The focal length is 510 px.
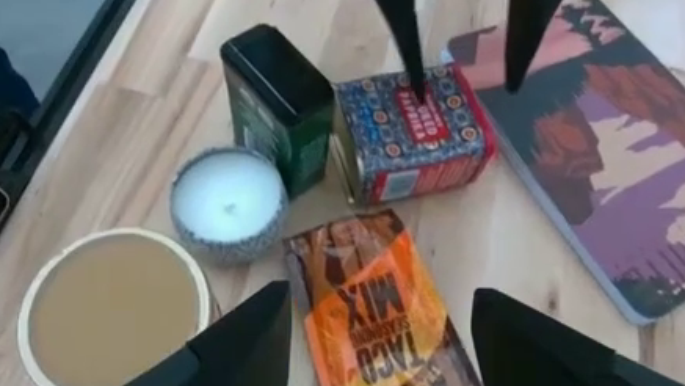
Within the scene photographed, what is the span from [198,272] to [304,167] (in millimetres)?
123

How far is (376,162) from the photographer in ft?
0.88

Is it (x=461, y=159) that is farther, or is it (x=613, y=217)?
(x=613, y=217)

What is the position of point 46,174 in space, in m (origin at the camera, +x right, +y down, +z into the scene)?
(-0.174, -0.010, 0.295)

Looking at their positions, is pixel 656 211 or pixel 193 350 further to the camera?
pixel 656 211

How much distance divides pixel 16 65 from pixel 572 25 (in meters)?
1.30

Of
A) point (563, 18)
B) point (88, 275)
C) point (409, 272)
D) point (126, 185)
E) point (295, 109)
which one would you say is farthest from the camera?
point (563, 18)

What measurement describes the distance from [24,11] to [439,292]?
1453 millimetres

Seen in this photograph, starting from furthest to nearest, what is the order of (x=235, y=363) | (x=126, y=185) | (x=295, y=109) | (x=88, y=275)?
1. (x=126, y=185)
2. (x=295, y=109)
3. (x=88, y=275)
4. (x=235, y=363)

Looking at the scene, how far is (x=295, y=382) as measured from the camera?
254 millimetres

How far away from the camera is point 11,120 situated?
28.7 centimetres

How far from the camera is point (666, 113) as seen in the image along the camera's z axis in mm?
353

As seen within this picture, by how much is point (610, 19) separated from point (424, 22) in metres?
0.14

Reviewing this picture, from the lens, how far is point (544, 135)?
1.085ft

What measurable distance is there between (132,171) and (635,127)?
0.33 meters

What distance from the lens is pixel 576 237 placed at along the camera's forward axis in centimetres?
29.9

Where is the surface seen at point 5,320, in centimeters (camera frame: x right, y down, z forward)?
(-17.4, 6.6, 25.4)

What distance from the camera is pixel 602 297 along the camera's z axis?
0.955 ft

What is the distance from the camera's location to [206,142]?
316 millimetres

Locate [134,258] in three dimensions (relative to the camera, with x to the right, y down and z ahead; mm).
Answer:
(-69, 22, 165)

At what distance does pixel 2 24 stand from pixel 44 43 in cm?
12.9

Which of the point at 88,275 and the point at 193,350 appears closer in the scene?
the point at 193,350

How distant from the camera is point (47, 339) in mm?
150
